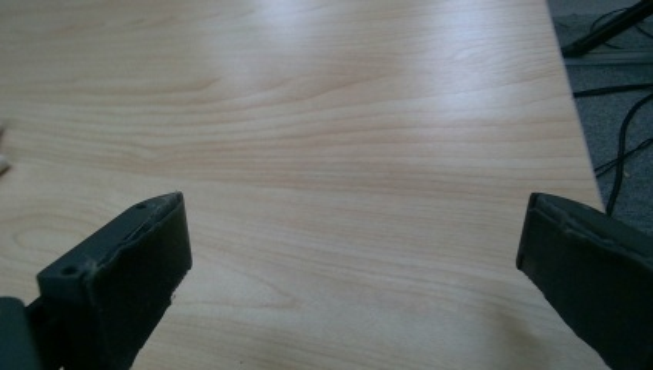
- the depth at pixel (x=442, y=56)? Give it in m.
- I'd say 0.195 m.
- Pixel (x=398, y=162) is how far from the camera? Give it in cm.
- 15.2 cm from the camera.
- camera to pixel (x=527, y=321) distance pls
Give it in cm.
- I'd say 10.3 cm.
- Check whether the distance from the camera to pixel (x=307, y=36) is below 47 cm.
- yes
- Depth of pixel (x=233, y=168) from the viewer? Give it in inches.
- About 6.7 in from the camera.
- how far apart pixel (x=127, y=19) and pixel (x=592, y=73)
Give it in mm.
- They're about 1488 mm apart.
